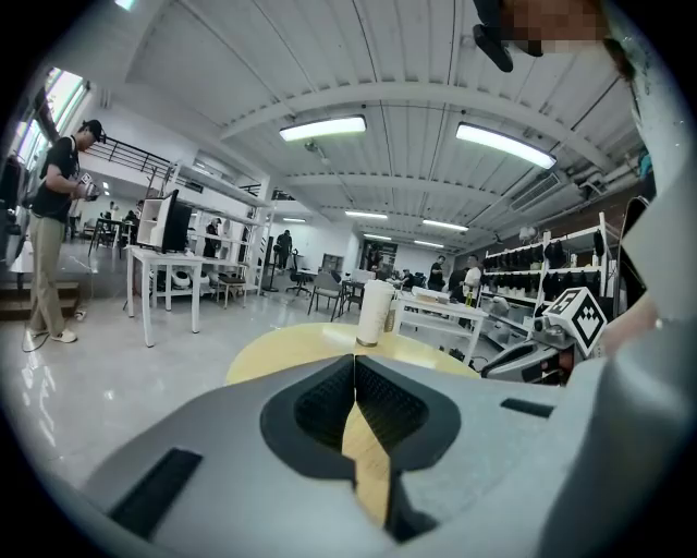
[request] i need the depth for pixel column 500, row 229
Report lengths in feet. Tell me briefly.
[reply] About 12.2 feet.
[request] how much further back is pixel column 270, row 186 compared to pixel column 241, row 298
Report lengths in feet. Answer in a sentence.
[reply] I'd say 2.0 feet.
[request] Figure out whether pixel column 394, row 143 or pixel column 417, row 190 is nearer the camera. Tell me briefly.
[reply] Should be pixel column 394, row 143.
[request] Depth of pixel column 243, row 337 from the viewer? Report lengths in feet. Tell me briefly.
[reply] Close to 5.0 feet.
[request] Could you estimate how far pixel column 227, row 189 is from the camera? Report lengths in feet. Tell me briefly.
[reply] Roughly 7.2 feet from the viewpoint.
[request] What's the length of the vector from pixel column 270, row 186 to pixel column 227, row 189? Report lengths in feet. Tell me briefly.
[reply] Around 4.1 feet.
